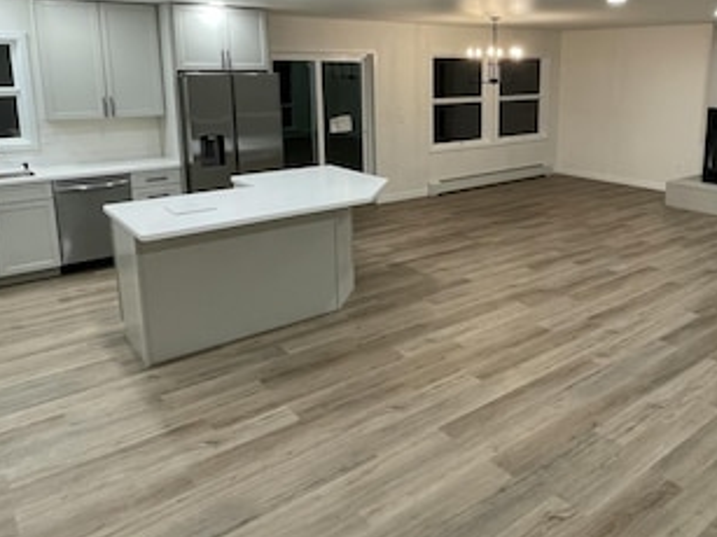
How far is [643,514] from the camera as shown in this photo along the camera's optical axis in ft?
7.81

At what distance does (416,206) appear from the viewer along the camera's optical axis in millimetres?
7392

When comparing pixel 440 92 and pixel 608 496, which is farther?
pixel 440 92

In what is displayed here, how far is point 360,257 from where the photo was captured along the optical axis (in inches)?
222

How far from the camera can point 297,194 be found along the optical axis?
14.0ft

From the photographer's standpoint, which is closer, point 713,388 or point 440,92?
point 713,388

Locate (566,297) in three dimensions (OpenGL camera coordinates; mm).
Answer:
(1641, -211, -4427)

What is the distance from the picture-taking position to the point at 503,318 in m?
4.15

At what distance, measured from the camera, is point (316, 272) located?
4345 millimetres

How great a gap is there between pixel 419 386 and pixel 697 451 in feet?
4.75

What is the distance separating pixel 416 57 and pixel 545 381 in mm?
5133

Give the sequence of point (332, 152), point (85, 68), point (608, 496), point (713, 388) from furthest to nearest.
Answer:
point (332, 152) > point (85, 68) > point (713, 388) > point (608, 496)

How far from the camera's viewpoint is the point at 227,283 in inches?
159

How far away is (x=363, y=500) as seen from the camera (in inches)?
104

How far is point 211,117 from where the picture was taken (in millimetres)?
5788

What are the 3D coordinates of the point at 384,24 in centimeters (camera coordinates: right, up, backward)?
(35, 298, -683)

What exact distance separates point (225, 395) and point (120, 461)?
1.97ft

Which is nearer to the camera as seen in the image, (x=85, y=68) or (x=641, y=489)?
(x=641, y=489)

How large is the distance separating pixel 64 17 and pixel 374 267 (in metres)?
3.43

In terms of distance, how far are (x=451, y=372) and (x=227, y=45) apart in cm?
399

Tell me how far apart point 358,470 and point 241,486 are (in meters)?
0.49

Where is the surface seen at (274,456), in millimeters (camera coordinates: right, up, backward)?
(-337, -828, -2980)

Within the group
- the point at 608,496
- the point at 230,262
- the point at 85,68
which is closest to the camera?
the point at 608,496
